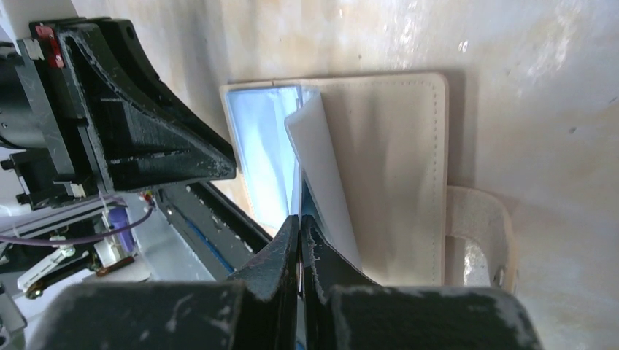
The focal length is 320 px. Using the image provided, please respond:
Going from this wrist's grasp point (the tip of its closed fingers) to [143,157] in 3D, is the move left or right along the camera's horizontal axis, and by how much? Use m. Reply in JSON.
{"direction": "left", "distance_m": 0.103}

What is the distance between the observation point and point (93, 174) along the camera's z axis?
0.196 metres

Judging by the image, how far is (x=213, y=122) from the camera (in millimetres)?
258

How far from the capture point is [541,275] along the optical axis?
0.344ft

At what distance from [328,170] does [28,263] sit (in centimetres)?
157.1

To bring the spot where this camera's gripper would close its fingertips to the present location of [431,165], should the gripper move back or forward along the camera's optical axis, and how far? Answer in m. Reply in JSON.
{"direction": "back", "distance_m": 0.027}

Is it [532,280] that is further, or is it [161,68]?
[161,68]

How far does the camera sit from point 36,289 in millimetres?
1198

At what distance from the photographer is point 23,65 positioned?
16.0cm

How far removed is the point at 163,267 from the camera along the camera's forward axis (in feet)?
2.273

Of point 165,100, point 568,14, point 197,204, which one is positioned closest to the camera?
point 568,14

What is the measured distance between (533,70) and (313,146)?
0.085 meters

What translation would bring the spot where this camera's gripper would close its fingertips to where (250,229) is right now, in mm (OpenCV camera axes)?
(-51, 28, 142)

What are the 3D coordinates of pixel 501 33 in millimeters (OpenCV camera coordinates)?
(56, -42, 90)

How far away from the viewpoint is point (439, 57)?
0.106m

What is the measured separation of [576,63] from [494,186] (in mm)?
42

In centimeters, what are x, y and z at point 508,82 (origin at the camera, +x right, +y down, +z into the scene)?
(5.9, -2.8, 9.3)

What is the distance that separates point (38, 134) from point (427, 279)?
23.3cm

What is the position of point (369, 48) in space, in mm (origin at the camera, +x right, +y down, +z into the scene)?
(24, -51, 125)

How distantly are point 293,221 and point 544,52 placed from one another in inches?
3.90

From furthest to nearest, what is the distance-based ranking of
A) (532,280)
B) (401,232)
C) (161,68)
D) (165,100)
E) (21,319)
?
(21,319)
(161,68)
(165,100)
(401,232)
(532,280)

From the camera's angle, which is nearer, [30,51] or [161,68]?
[30,51]

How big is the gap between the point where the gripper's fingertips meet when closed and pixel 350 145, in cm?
4.2

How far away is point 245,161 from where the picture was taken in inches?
8.47

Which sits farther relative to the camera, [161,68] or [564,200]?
[161,68]

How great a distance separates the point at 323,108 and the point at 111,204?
0.850 m

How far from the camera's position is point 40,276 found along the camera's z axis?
1.189 metres
